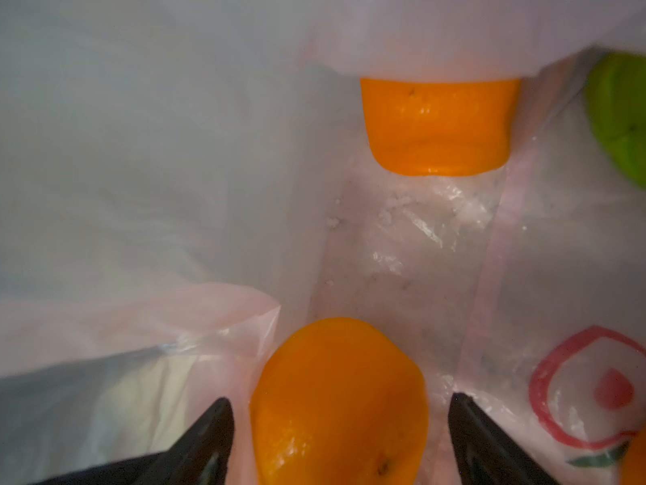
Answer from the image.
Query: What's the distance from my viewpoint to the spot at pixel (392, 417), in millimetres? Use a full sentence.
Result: The camera is separated from the spot at pixel (392, 417) by 94 millimetres.
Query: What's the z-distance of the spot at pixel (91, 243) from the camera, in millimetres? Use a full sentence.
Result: Along the camera's viewing axis, the spot at pixel (91, 243) is 243 millimetres out.
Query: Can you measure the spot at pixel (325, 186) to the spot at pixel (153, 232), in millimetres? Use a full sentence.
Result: The actual distance between the spot at pixel (325, 186) and the spot at pixel (153, 232) is close to 143 millimetres.
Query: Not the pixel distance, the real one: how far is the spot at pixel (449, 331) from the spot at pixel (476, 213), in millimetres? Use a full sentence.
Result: The 3D distance between the spot at pixel (449, 331) and the spot at pixel (476, 213) comes to 55 millimetres.
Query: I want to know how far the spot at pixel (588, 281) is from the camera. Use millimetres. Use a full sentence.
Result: The distance from the camera to the spot at pixel (588, 281) comes out to 110 millimetres.
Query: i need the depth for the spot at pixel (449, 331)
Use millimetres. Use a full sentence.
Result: The z-distance from the camera to the spot at pixel (449, 331) is 130 millimetres.
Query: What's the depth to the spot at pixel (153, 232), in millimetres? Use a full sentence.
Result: Measured from the camera, the spot at pixel (153, 232) is 214 millimetres away.
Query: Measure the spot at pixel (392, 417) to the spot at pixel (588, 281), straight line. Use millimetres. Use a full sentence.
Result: From the spot at pixel (392, 417) to the spot at pixel (588, 281) it is 100 millimetres.
